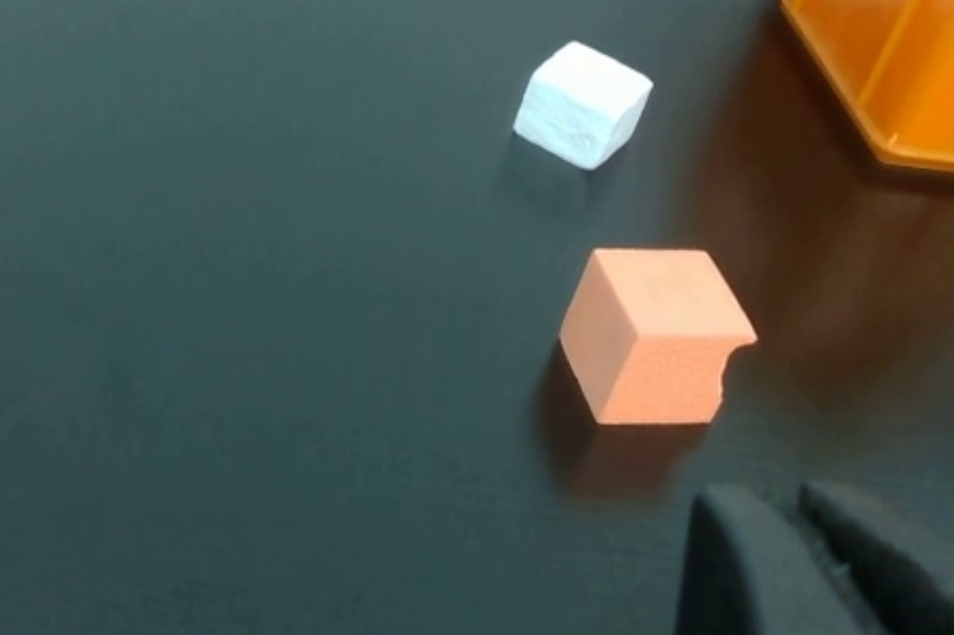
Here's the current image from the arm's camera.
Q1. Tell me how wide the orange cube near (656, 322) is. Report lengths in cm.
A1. 5.6 centimetres

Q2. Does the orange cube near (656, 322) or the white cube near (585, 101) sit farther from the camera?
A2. the white cube

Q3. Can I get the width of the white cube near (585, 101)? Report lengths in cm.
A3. 4.5 centimetres

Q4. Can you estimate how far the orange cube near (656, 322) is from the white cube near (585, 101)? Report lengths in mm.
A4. 133 millimetres

